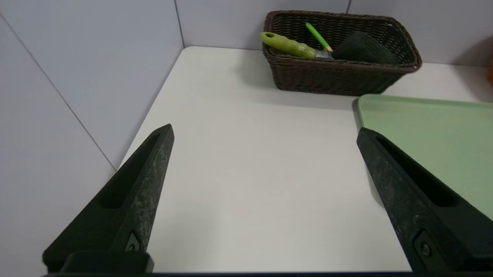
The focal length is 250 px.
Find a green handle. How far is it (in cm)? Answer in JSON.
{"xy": [295, 48], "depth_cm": 47.3}
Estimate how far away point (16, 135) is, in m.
0.25
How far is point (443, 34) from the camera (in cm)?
56.7
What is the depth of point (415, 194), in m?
0.08
